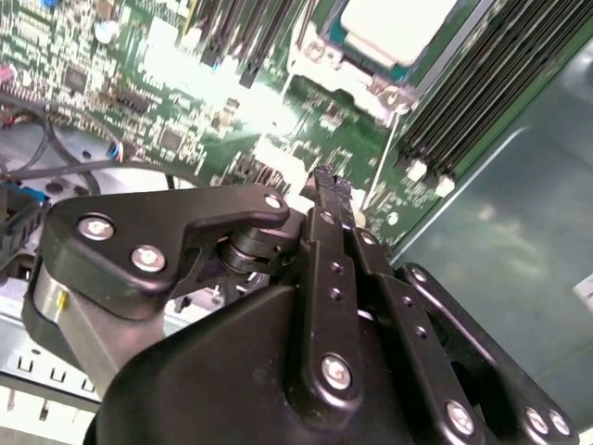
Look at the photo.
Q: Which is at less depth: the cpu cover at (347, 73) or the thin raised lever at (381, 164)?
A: the cpu cover
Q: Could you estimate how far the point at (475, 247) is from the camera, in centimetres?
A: 21 centimetres
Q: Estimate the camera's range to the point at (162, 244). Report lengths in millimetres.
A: 76 millimetres
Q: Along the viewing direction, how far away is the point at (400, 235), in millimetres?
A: 252 millimetres
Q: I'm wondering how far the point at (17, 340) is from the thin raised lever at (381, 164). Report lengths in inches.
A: 9 inches
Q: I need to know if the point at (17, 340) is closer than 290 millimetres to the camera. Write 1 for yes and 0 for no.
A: 1
